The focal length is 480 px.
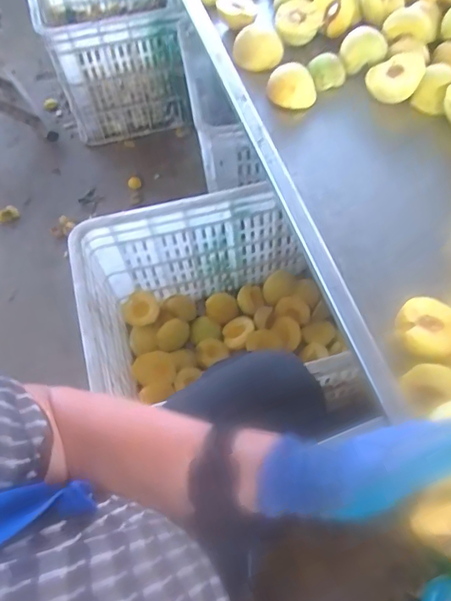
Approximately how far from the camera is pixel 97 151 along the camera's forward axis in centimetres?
135.8

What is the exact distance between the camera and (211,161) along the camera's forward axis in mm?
1018

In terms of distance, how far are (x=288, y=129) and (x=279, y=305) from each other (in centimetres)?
36.2

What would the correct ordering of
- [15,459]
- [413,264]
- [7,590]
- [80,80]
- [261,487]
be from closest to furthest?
[7,590] → [15,459] → [261,487] → [413,264] → [80,80]

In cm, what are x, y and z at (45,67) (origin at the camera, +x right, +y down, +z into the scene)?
(-56.3, -72.0, 170.3)

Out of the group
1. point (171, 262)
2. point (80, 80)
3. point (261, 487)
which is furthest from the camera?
point (80, 80)

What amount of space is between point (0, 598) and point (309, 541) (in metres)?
0.435

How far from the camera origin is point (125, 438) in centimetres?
33.2

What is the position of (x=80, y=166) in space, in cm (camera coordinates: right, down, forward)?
(-36.8, -33.3, 133.6)

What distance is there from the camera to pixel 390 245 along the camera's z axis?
1.971 ft

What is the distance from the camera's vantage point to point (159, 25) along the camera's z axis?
1190 millimetres

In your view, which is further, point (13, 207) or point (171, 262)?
point (13, 207)

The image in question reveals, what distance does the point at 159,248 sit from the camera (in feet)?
2.946

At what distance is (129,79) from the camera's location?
1.270m

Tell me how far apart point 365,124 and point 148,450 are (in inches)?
23.54

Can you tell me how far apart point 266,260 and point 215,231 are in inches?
6.01

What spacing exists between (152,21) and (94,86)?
19.9 centimetres

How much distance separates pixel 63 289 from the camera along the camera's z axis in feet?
3.851

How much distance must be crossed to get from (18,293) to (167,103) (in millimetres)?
612

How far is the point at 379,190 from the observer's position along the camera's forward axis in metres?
0.648

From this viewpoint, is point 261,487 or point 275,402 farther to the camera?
point 275,402

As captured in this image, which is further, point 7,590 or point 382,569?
point 382,569

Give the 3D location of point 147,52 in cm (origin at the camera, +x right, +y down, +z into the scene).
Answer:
(-17.5, -56.3, 123.4)
